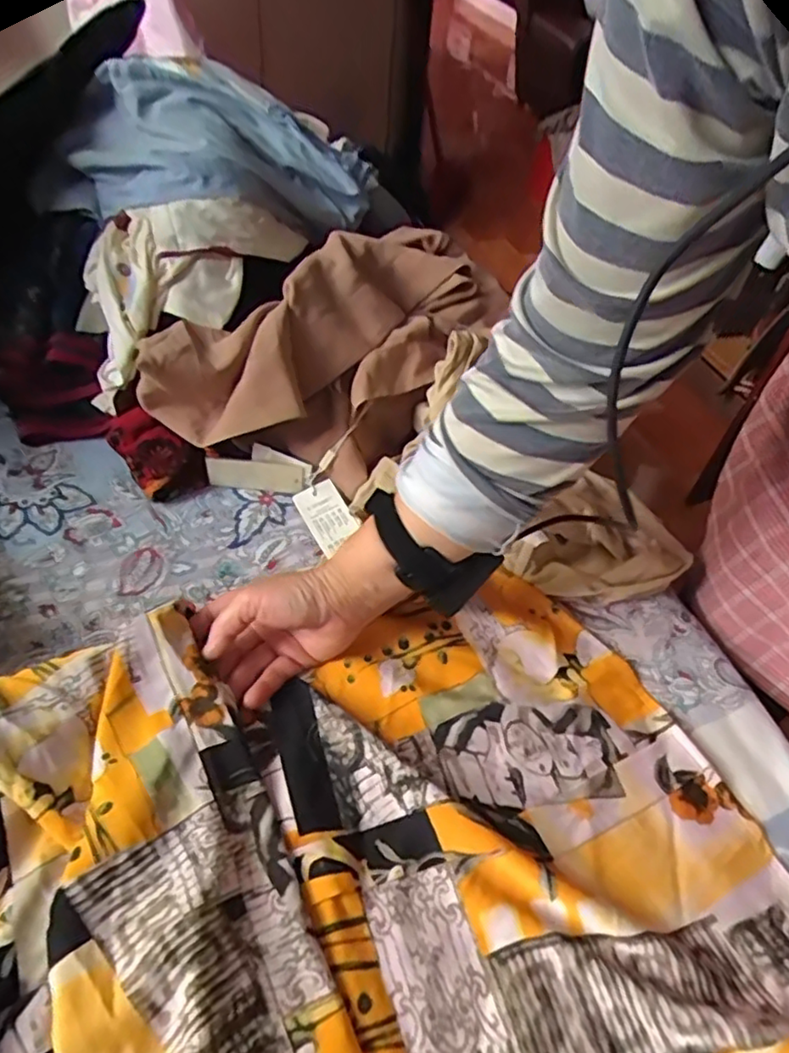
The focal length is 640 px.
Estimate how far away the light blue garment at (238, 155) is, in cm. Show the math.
Edge pixels: (68, 146), (369, 174)
Actual span ≈ 30.7 cm
Apparent span = √((369 − 68)² + (174 − 146)²) = 302 px
Distance = focal length × actual span / apparent span = 640 × 30.7 / 302 = 65.1 cm
